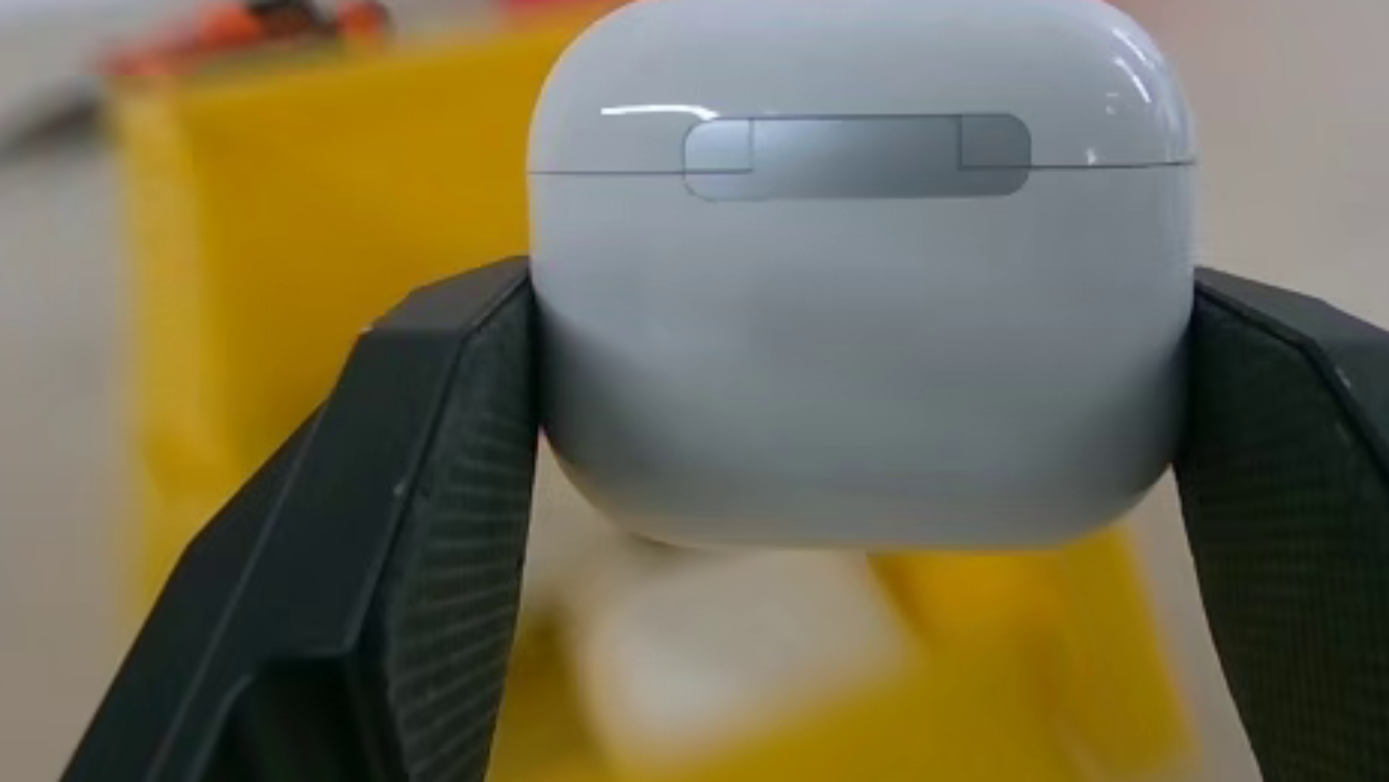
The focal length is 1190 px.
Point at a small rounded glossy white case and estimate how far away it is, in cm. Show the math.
Position in the image: (861, 266)
Endpoints: (530, 266), (1192, 266)
Size in pixels = 1192 − 530 = 662 px
True size ≈ 5.1 cm
Depth = focal length × true size ÷ size in pixels = 1190 × 5.1 ÷ 662 = 9.2 cm
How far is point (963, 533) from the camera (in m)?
0.091
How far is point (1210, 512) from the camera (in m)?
0.090
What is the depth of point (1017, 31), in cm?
8.9
